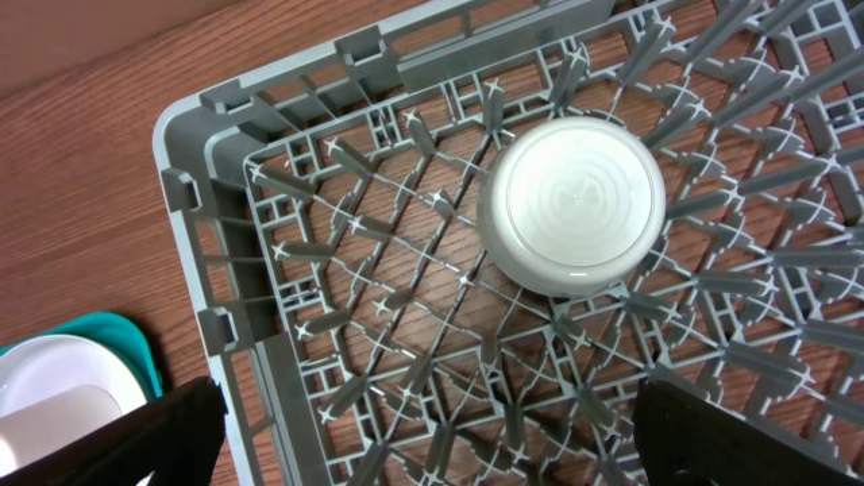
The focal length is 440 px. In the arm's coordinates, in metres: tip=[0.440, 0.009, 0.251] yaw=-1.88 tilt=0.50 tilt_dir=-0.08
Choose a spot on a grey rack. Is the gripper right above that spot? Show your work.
Grey rack: pixel (311, 155)
Going straight down, the gripper lands at: (467, 305)
Offset right in the image ≈ -0.128 m
Offset up in the image ≈ 0.120 m
Image right, in the arm's axes = (cos(yaw), sin(yaw)) = (cos(-1.88), sin(-1.88)) = (-0.304, -0.953)
Image up, in the arm's axes = (-sin(yaw), cos(yaw)) = (0.953, -0.304)
Move = offset right × image right + offset up × image up = -0.128 × (-0.304, -0.953) + 0.120 × (0.953, -0.304) = (0.153, 0.086) m
Goal = tip + move = (0.440, 0.009) + (0.153, 0.086) = (0.593, 0.095) m
Length of the move = √(0.153² + 0.086²) = 0.176 m
Lined up (within 0.02 m)? 0.176 ≥ 0.02, so no
